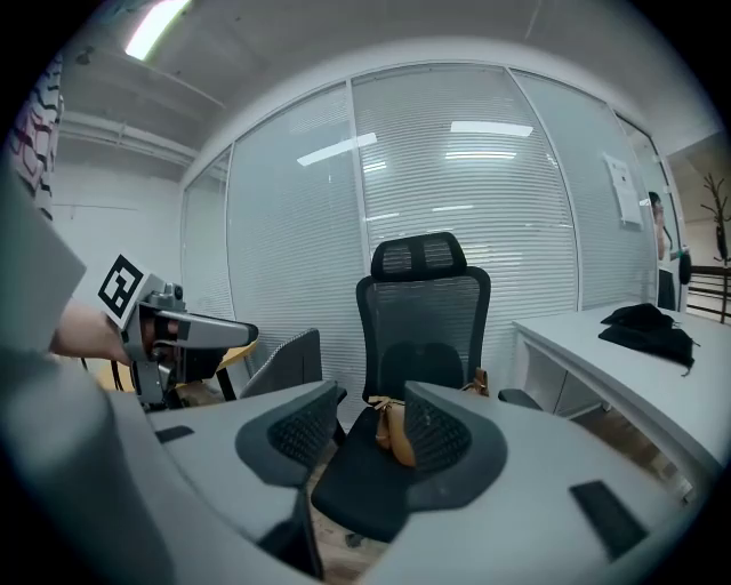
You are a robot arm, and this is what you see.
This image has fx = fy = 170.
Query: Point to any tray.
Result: Not in the image
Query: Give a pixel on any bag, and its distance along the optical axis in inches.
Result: <396, 427>, 15 inches
